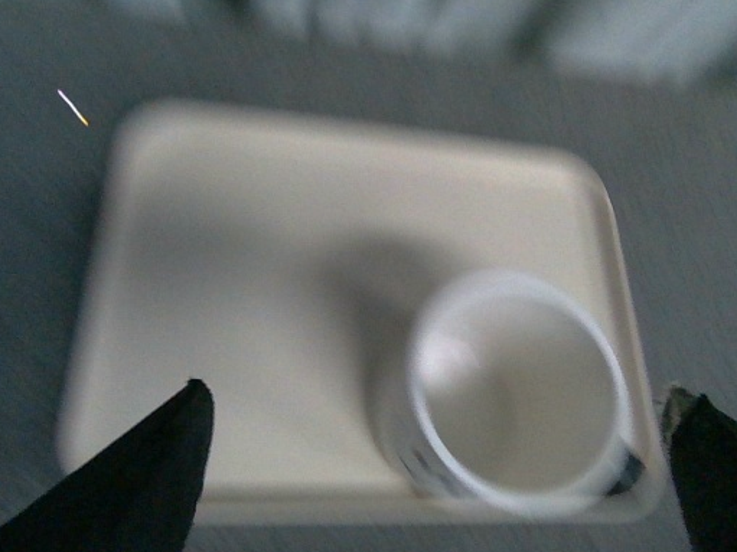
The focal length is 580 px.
Query: If I'm looking through this camera, how far away is the spot at (61, 306)?
Result: About 26.9 cm
Query: Guess how far the spot at (157, 69) is from the lens.
Result: About 32.7 cm
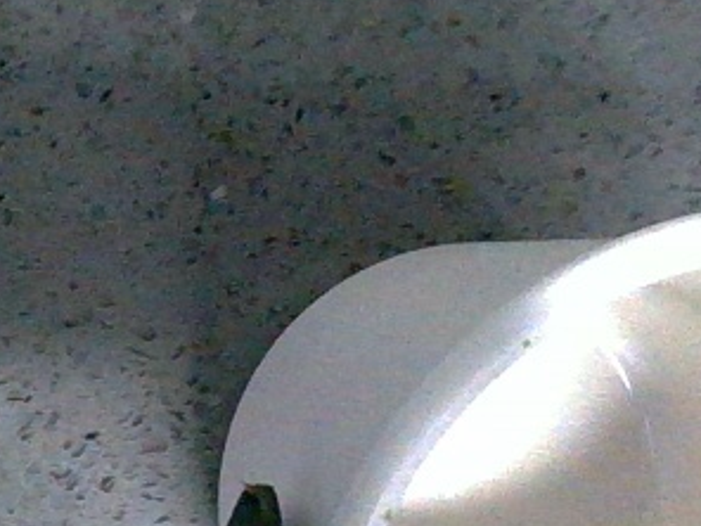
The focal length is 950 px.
Query: If I'm looking through this camera, how far away is the spot at (432, 98)?
Result: About 18.0 cm
Query: Guess how far the spot at (309, 103) is from the lens.
Result: About 17.4 cm
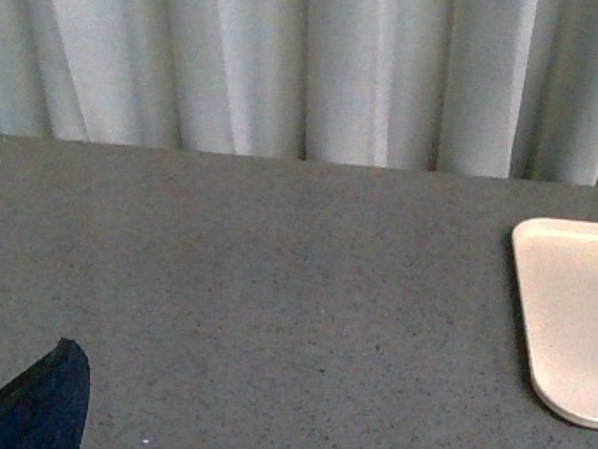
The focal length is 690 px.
Query: If I'm looking through this camera, how far away is the spot at (95, 353)?
Result: About 45.3 cm
Query: Guess how far the spot at (396, 9) is from the lens.
Result: About 62.3 cm
